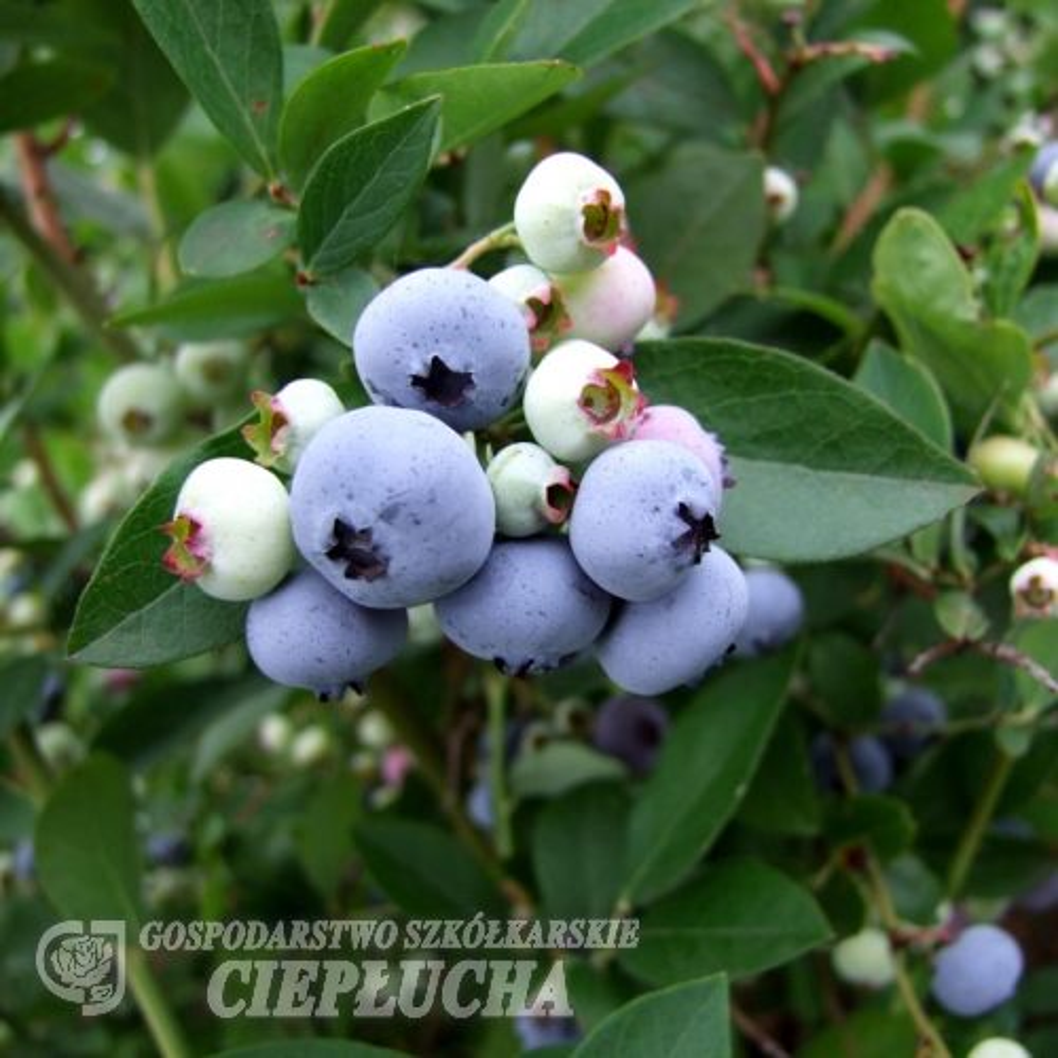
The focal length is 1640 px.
The real width of the green leaf at column 805, row 449 is roughly 2 cm.
A gripper closing on the cluster of blueberries at column 470, row 515 needs an opening of about 4 cm.
